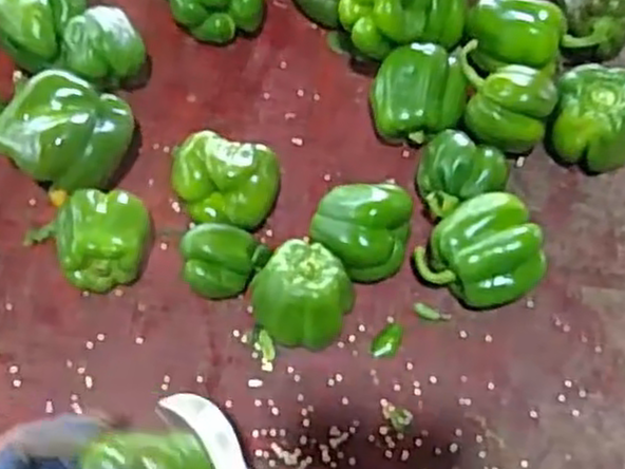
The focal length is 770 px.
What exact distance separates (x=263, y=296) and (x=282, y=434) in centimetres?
10.5

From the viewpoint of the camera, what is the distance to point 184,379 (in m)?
0.589

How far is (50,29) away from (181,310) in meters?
0.272

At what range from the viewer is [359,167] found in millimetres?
682

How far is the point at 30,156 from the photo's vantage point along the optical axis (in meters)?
0.594

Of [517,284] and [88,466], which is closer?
[88,466]

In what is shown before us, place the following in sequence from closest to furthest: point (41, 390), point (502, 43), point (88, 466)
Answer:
point (88, 466) → point (41, 390) → point (502, 43)

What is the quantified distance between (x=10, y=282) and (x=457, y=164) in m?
0.370

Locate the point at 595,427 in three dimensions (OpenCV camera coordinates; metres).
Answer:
(0.211, 0.144, 0.579)

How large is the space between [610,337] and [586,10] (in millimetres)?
285

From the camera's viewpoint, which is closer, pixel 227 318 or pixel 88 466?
pixel 88 466

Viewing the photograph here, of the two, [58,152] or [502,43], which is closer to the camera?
[58,152]

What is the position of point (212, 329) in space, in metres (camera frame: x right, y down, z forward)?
(-0.079, 0.075, 0.610)

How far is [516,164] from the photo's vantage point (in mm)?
679

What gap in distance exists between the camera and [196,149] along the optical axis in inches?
23.89

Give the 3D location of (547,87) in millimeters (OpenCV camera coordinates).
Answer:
(193, -121, 638)

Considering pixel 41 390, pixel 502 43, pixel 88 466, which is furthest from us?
pixel 502 43

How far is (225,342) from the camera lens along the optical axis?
60.5cm

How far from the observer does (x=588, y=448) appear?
574 mm

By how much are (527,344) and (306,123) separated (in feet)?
0.880

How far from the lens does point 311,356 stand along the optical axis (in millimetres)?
602

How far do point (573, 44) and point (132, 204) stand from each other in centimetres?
40.1

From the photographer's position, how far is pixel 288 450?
22.49 inches
